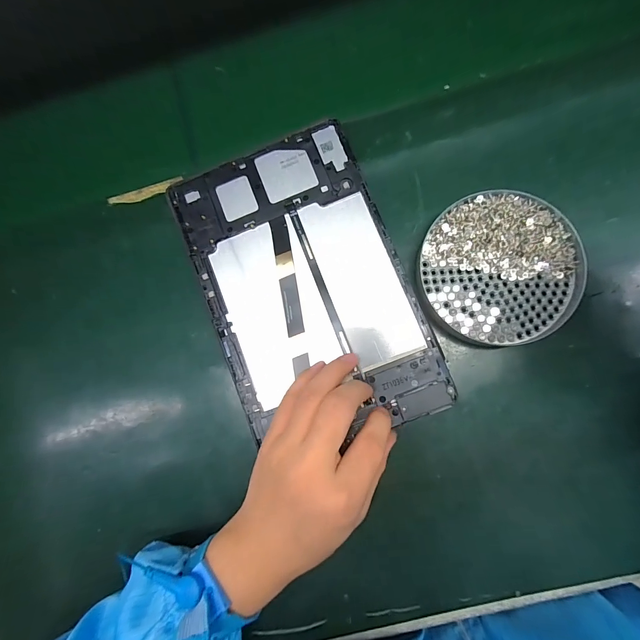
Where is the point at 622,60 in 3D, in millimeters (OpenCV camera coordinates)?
(244, -209, 280)

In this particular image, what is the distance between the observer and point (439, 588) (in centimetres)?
25.0

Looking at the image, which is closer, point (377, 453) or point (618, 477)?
point (377, 453)

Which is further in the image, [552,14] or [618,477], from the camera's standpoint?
[552,14]

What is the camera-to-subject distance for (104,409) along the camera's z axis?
0.940 feet

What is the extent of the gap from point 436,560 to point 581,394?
16.4 cm

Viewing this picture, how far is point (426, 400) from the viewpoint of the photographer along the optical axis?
24.9 centimetres

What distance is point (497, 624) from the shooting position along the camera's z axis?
9.38 inches

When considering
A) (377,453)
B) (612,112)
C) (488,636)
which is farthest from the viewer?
(612,112)

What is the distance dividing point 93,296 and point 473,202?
32.1 cm

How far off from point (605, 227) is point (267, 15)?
0.745 meters

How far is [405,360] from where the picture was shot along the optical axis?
256 millimetres

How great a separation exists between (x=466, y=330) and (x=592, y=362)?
4.04 inches

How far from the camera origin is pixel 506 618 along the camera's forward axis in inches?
9.48

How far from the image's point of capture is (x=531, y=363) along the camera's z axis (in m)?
0.267

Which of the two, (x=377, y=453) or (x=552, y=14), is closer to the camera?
(x=377, y=453)

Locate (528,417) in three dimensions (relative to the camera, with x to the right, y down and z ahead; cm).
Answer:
(15.8, 7.3, 26.2)

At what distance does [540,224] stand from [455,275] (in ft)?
0.226

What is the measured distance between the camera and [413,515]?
0.259 meters

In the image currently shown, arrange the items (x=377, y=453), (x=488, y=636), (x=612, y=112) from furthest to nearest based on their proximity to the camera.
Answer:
1. (x=612, y=112)
2. (x=488, y=636)
3. (x=377, y=453)

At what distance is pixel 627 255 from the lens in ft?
0.868

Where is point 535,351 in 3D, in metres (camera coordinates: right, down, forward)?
(0.166, 0.025, 0.267)

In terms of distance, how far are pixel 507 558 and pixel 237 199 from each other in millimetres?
334
